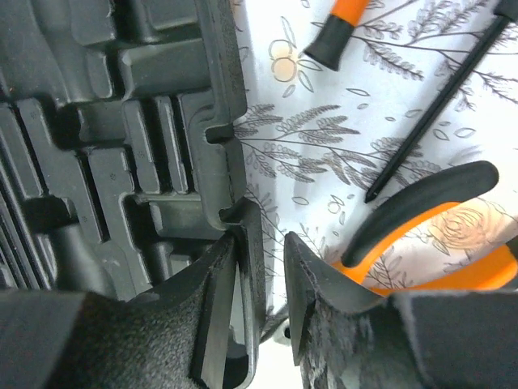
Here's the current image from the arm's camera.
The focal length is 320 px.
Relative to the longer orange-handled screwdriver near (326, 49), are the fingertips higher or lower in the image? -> lower
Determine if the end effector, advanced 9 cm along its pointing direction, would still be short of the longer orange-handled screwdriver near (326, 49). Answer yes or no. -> no
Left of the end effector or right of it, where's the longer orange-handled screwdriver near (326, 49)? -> right
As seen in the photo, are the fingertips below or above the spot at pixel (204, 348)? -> above
